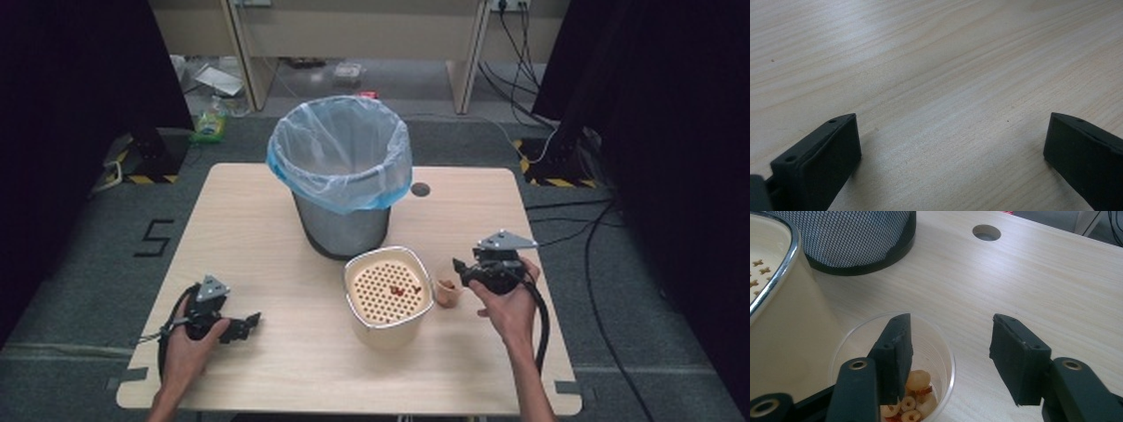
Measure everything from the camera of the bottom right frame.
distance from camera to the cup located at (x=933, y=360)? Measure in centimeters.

21.3 centimeters

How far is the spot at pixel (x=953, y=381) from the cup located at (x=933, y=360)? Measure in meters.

0.030 meters

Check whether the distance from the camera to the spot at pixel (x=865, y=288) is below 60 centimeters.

yes

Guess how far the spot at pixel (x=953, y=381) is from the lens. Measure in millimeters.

201 millimeters

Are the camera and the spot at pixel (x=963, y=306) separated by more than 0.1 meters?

yes

